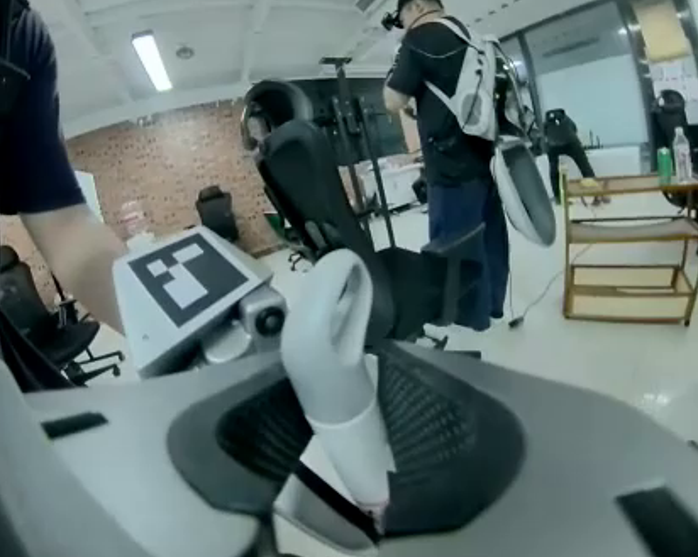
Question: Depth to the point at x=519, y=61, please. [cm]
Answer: 268.6 cm

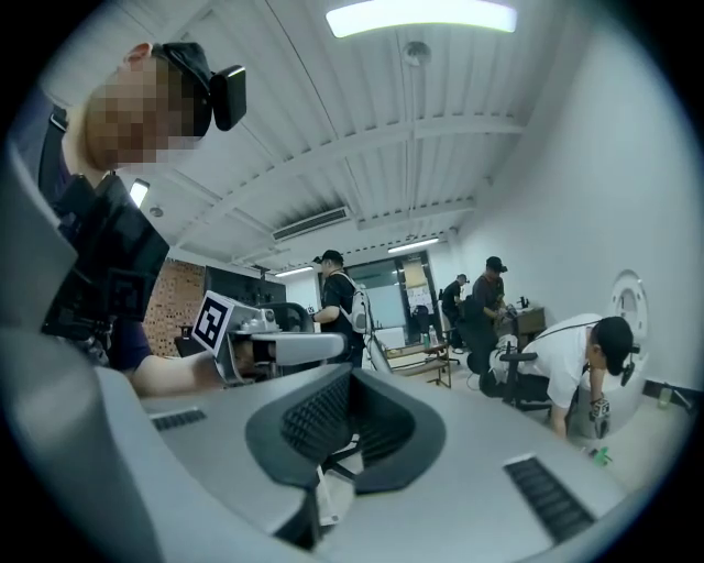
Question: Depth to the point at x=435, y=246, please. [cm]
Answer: 428.4 cm

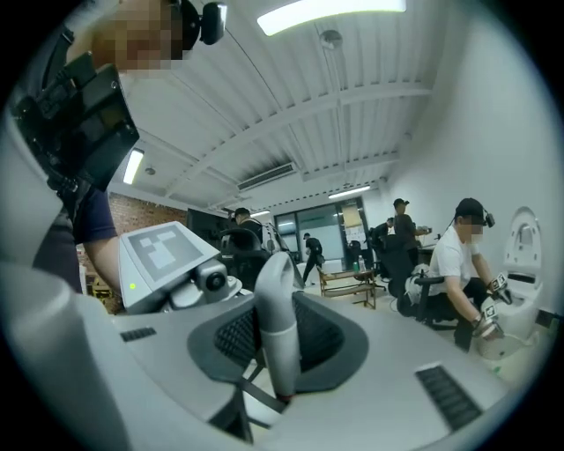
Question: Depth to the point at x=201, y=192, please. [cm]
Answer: 351.7 cm

